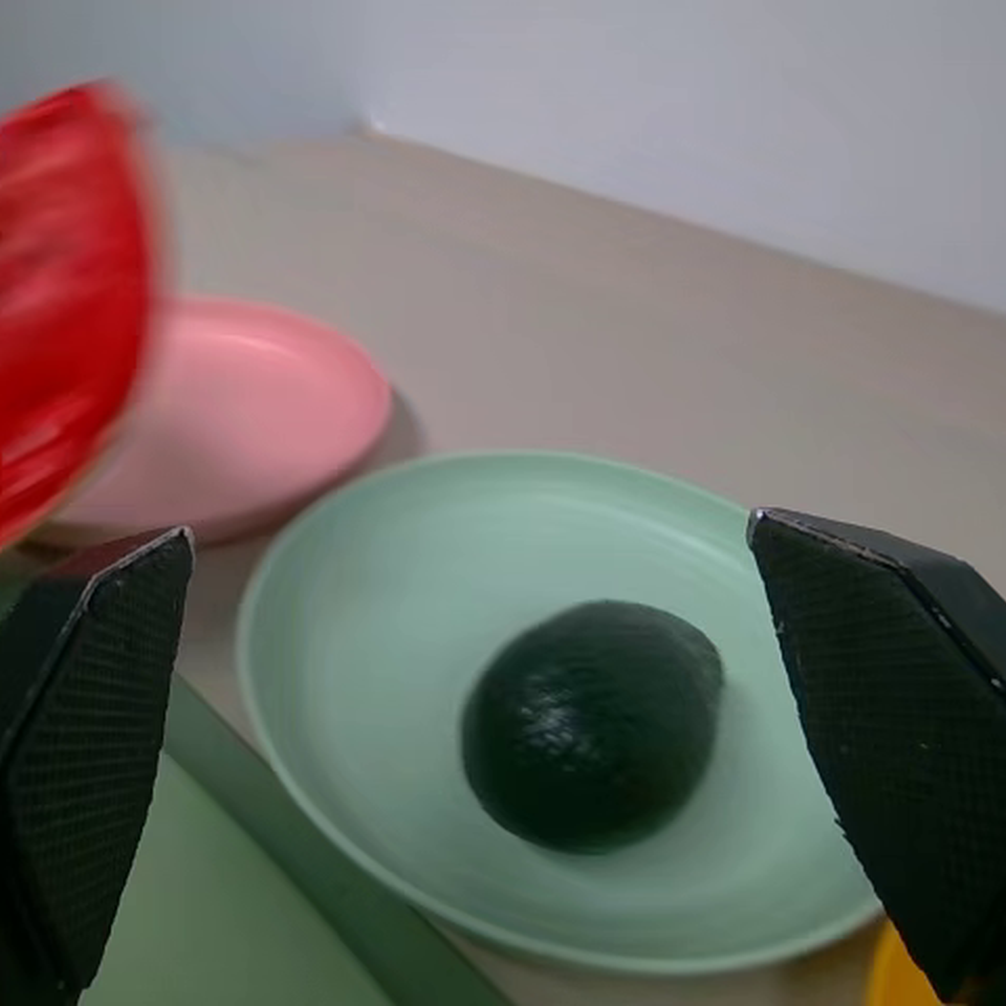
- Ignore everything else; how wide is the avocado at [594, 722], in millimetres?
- 60 mm wide.
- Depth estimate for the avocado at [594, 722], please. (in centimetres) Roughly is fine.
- The depth is 19 cm.
